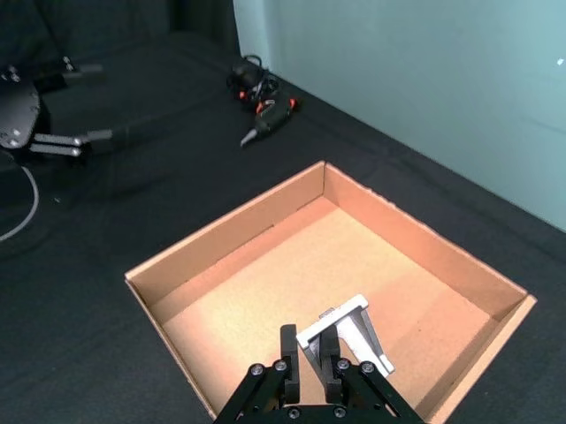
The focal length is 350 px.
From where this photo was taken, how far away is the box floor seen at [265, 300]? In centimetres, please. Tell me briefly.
Roughly 27.5 cm.
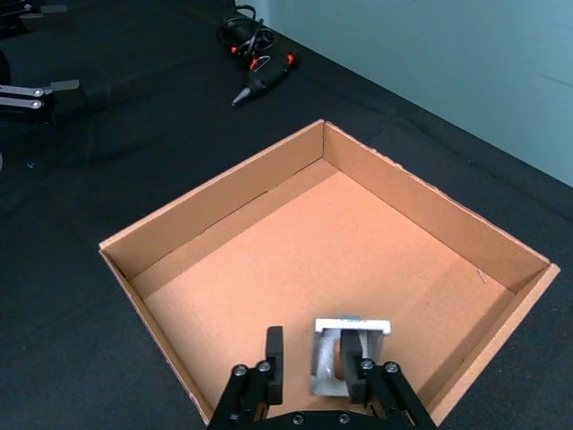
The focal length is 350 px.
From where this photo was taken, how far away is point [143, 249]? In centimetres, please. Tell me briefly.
Roughly 24.5 cm.
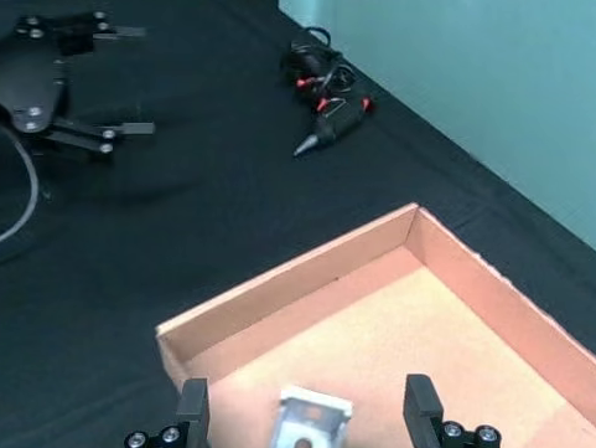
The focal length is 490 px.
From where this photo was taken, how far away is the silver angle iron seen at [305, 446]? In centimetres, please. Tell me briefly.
Roughly 26.3 cm.
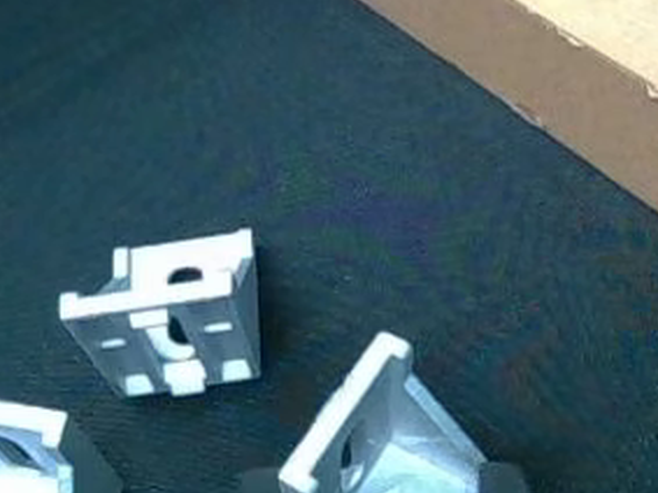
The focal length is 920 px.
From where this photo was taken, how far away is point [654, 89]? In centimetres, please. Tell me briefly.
Roughly 20.1 cm.
